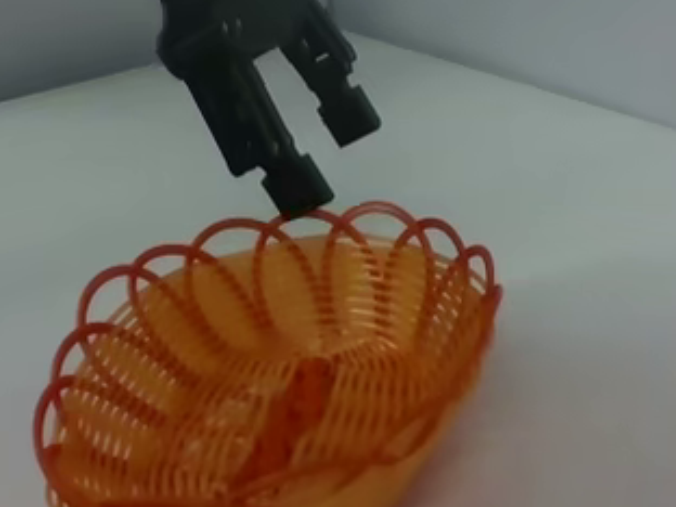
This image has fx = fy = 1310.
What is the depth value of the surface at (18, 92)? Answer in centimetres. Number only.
96.1
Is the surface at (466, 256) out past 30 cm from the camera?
yep
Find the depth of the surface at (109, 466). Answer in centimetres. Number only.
41.2
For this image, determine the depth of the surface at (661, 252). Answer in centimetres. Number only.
56.2
